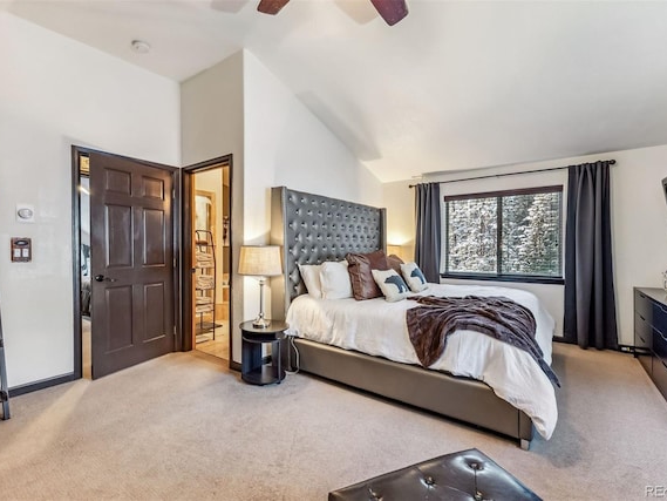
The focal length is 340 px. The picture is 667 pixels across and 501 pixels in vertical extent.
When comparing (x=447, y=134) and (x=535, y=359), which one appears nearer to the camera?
(x=535, y=359)

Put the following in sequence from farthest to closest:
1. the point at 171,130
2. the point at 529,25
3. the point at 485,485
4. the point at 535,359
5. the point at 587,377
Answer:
the point at 171,130, the point at 587,377, the point at 529,25, the point at 535,359, the point at 485,485

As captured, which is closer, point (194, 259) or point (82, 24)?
point (82, 24)

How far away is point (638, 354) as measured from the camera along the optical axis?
11.5ft

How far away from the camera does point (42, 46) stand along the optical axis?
10.2 ft

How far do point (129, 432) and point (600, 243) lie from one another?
5.04m

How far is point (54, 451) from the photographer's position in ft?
7.04

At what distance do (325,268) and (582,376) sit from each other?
273cm

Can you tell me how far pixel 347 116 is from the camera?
14.0 ft

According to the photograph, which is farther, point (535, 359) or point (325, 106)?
point (325, 106)

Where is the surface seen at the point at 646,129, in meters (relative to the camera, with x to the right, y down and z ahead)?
(3.37, -1.30, 3.52)

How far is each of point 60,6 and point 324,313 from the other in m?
3.38

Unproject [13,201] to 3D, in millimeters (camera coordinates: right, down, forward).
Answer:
(-2670, -412, 2933)

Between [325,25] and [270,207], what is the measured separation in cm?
178

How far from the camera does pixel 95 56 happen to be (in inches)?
135

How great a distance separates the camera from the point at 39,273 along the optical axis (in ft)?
10.0

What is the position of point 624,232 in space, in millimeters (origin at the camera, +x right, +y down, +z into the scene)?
(3499, -211, 3941)

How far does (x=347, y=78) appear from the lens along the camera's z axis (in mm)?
3598

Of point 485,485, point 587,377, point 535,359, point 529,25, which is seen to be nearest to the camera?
point 485,485

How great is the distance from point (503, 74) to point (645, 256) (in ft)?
9.07

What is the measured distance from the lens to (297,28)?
307 cm

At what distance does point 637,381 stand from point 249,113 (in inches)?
179

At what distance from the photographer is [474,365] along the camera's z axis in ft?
7.48
